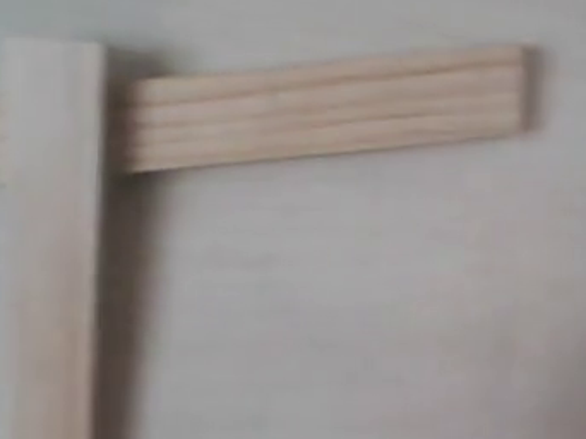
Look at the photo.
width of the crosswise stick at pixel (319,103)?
Something like 18mm.
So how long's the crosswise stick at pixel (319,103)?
Somewhere around 84mm.
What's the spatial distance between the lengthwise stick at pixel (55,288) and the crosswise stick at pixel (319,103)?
About 65mm, straight-line.
